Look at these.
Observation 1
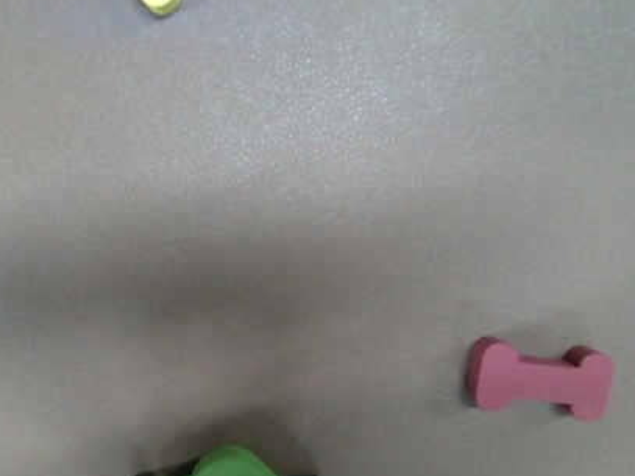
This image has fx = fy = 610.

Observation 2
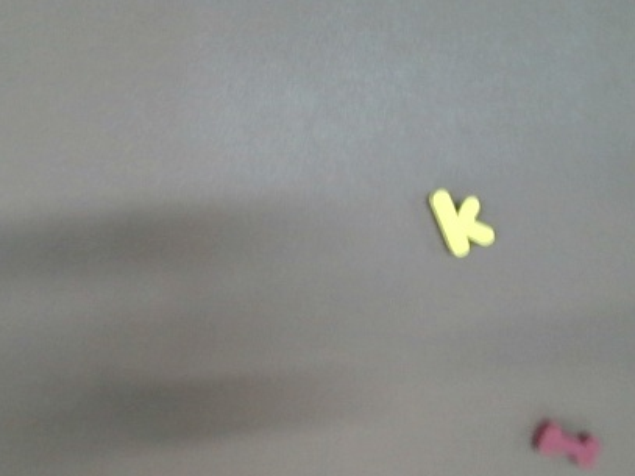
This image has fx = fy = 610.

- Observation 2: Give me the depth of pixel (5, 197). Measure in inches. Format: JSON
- {"answer_in": 11.1}
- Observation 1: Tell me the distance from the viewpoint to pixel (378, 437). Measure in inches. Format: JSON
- {"answer_in": 5.9}
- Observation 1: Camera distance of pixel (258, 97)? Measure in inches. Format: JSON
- {"answer_in": 5.5}
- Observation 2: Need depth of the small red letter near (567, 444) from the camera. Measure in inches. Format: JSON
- {"answer_in": 12.7}
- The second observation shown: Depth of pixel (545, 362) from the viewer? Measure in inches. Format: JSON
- {"answer_in": 12.7}
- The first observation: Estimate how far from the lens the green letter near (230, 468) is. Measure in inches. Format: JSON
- {"answer_in": 5.5}
